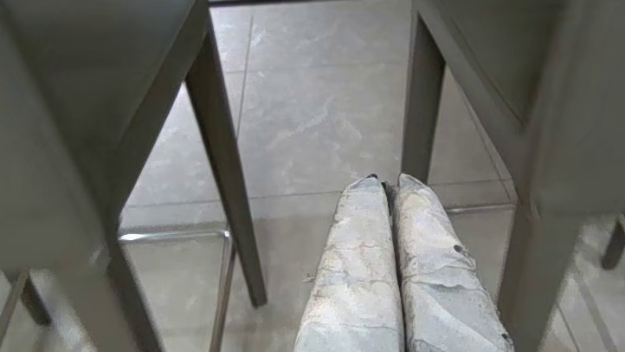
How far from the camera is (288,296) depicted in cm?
104.6

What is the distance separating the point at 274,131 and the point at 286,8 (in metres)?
0.801

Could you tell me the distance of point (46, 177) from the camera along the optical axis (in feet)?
1.057

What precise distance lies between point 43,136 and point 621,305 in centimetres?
98.7

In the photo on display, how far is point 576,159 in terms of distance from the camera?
346 millimetres

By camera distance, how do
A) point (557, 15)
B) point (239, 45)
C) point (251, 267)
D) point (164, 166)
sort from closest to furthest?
point (557, 15), point (251, 267), point (164, 166), point (239, 45)

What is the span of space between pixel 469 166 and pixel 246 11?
1.164m

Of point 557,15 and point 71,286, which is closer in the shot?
point 71,286

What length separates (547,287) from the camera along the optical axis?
431 millimetres

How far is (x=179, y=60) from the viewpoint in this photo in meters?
0.550

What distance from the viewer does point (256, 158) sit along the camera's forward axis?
4.623 feet

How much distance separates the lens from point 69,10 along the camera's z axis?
59.6 centimetres

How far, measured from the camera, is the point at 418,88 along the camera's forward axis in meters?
0.759

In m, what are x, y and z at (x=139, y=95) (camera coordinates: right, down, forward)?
(-0.132, -0.061, 0.446)

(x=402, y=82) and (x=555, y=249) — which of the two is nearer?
(x=555, y=249)

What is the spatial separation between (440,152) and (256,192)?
0.458 metres

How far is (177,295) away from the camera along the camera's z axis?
1061 millimetres

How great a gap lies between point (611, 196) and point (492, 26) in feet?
0.710

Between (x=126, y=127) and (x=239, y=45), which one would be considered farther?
(x=239, y=45)

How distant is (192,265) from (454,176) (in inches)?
24.44

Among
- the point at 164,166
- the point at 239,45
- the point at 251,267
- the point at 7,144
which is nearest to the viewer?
the point at 7,144

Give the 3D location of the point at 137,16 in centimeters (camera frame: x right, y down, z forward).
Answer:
(-17.3, -15.8, 58.2)

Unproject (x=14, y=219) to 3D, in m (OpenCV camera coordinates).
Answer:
(-0.175, 0.026, 0.337)
